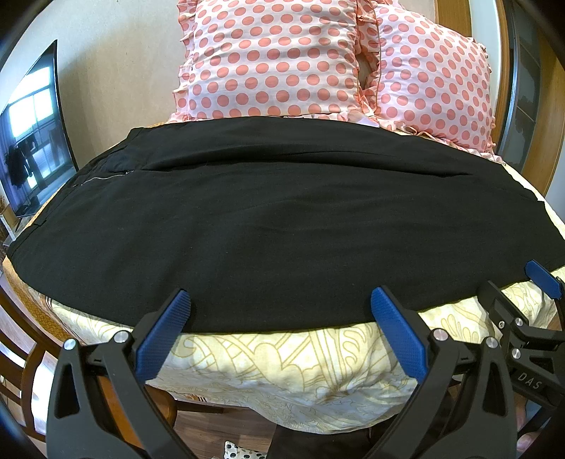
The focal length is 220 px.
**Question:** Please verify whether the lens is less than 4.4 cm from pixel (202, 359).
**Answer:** No

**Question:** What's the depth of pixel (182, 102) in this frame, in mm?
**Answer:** 459 mm

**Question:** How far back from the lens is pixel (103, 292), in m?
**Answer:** 0.103 m

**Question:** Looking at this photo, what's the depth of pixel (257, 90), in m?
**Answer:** 0.394 m

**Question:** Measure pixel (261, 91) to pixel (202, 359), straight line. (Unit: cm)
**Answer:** 47.5 cm

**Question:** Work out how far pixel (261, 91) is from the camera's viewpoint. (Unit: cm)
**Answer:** 39.4 cm

